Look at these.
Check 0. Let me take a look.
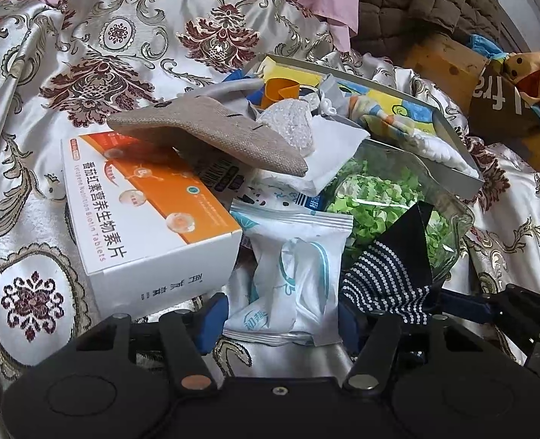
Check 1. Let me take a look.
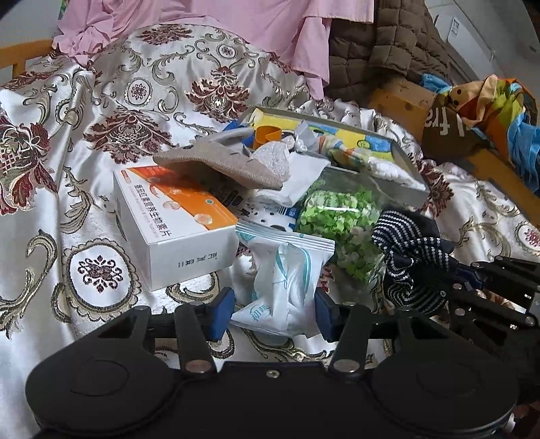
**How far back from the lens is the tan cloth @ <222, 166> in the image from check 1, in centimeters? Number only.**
19

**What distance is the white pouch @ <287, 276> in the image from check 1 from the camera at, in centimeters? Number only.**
15

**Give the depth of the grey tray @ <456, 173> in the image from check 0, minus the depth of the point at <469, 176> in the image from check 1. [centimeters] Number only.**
-15

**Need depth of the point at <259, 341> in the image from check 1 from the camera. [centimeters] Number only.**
17

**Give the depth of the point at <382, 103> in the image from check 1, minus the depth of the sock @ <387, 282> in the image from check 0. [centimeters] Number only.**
52

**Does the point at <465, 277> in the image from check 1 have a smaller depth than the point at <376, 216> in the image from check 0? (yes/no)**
yes

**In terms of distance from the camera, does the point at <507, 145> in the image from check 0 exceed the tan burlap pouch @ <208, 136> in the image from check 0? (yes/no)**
yes

